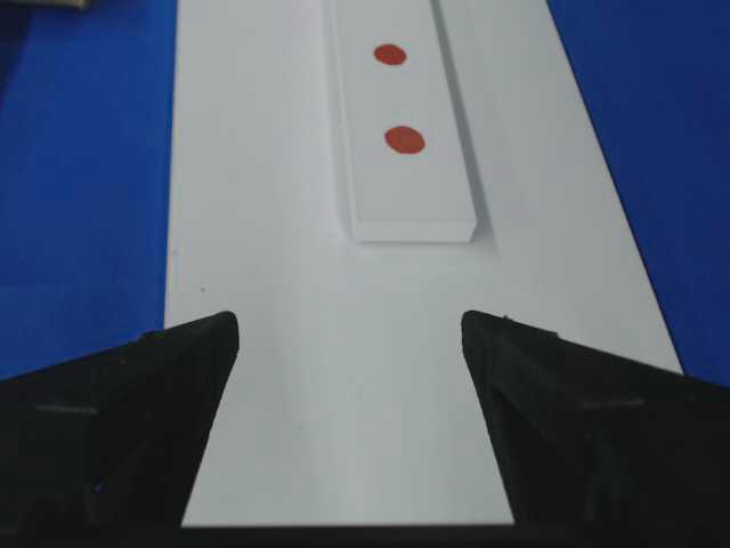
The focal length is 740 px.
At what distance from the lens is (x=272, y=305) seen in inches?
12.76

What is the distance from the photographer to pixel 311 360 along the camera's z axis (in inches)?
12.28

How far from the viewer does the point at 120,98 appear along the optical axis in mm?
381

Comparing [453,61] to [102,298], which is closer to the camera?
[102,298]

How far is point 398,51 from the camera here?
391 millimetres

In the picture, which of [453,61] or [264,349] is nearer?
[264,349]

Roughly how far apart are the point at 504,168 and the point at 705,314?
0.122m

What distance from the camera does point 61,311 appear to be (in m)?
0.315

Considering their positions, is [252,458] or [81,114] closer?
[252,458]

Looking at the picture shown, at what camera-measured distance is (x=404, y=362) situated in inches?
12.47

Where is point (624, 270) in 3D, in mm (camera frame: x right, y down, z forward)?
(129, -7, 362)

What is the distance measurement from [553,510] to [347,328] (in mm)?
204

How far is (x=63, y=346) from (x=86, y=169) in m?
0.095

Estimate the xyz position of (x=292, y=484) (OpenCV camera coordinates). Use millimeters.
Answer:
(-26, 76, 282)

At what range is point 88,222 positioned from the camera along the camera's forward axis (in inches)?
13.40

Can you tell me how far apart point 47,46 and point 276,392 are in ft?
0.773

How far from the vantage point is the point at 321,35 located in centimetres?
41.9

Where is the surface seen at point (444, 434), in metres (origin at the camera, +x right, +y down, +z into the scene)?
(0.034, 0.061, 0.301)

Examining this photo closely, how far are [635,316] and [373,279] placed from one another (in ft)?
0.410

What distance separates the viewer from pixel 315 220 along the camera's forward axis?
1.154 feet

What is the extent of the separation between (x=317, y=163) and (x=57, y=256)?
0.130 metres
